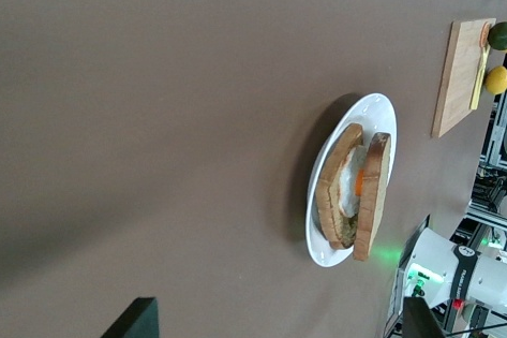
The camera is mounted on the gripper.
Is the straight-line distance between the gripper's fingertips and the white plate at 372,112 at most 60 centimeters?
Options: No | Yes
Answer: Yes
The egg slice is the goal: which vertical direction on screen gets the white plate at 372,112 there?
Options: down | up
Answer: down
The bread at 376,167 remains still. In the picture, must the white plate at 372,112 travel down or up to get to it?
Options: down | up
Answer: down
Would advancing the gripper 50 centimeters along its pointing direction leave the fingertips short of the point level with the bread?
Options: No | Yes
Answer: No
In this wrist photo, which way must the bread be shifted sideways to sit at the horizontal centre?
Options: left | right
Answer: left
